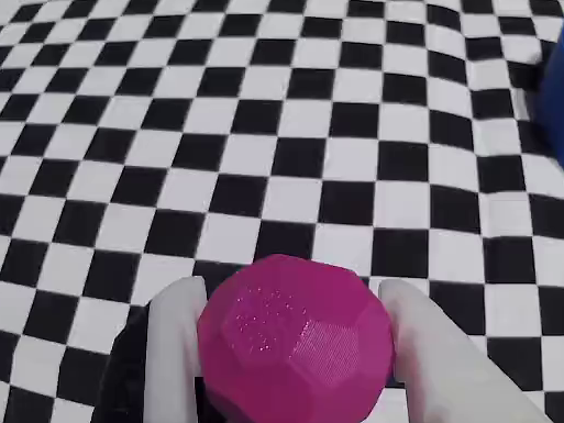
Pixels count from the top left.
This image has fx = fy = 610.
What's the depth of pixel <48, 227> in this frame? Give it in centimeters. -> about 22.3 centimeters
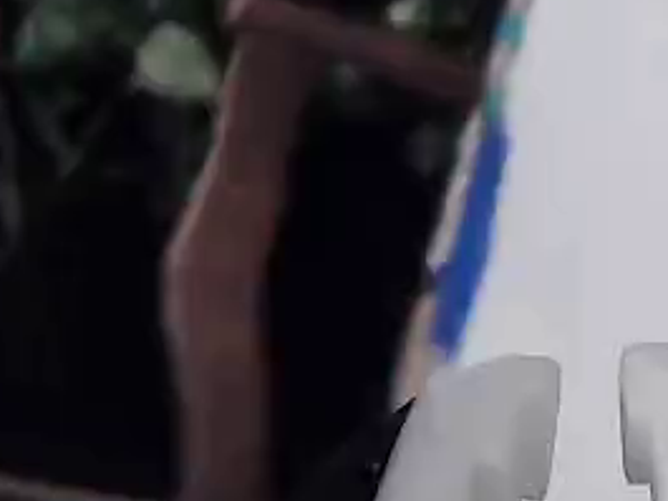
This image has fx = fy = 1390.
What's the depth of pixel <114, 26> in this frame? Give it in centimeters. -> about 96.1 centimeters
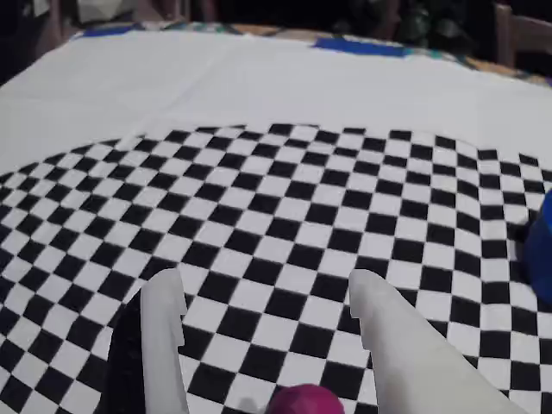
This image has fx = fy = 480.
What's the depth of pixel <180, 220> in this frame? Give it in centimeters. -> about 30.9 centimeters
